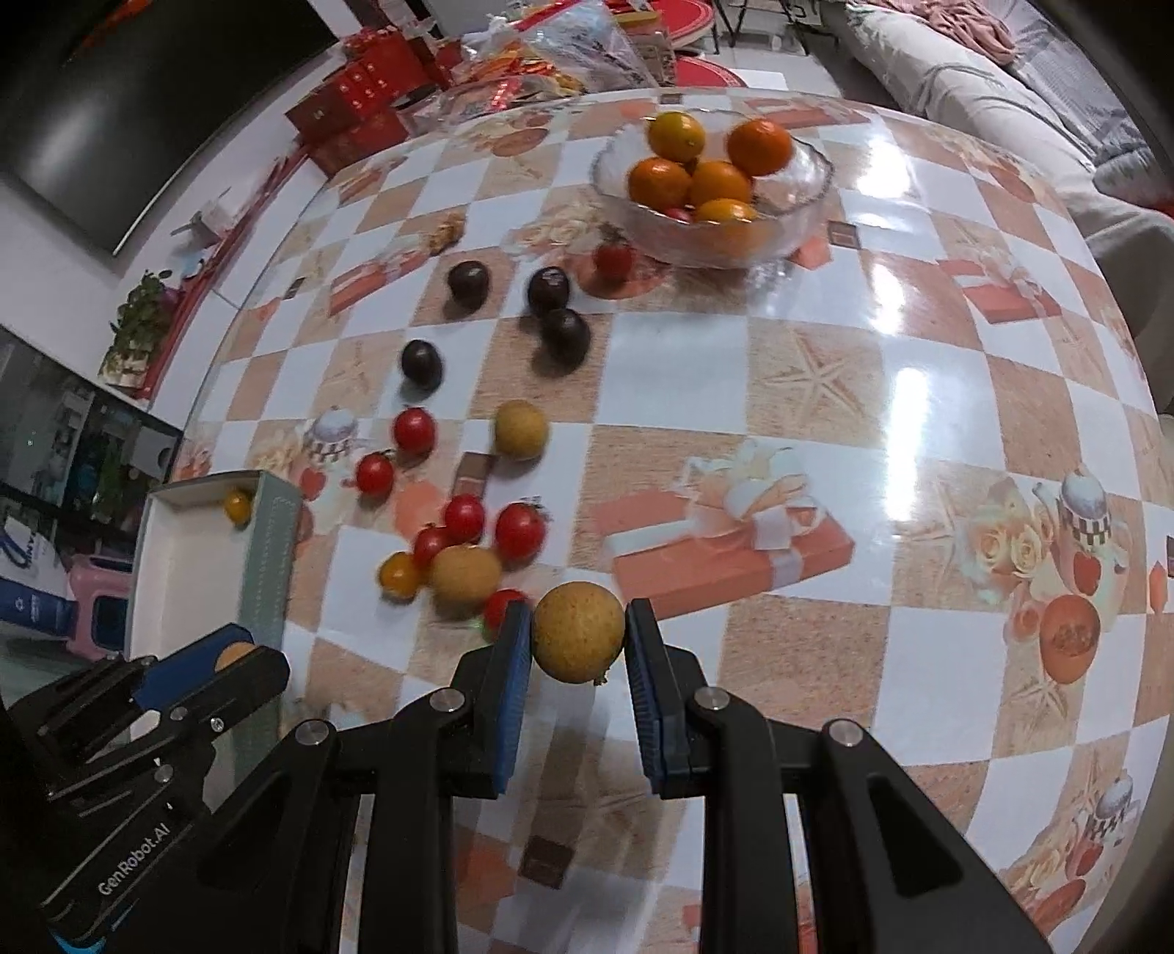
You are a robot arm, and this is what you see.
Tell me the width of the red cherry tomato at (519, 531) in the real world.
Options: 0.041 meters | 0.020 meters
0.020 meters
Work out which of the red cherry tomato at (519, 531) and the dull yellow-green oval fruit at (577, 634) is closer to the camera.
Options: the dull yellow-green oval fruit | the red cherry tomato
the dull yellow-green oval fruit
Estimate the distance from the camera to the round orange fruit at (658, 183).
Options: 0.196 meters | 0.371 meters
0.196 meters
